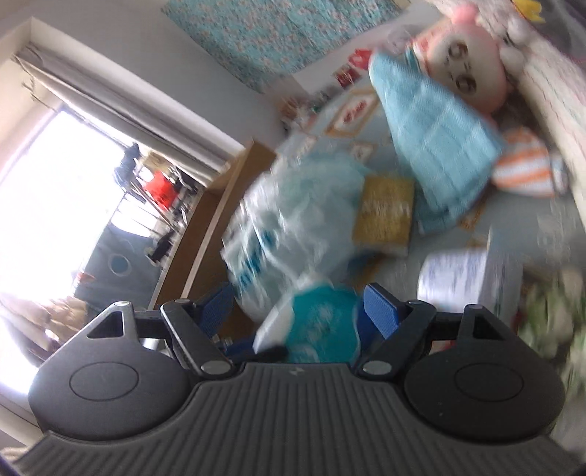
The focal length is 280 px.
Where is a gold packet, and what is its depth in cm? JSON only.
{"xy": [384, 212], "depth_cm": 25.0}
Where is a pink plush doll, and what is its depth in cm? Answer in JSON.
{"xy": [465, 73], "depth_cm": 18.6}
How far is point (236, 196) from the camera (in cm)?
45.4
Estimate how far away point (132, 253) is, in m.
2.258
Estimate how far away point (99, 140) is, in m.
2.456
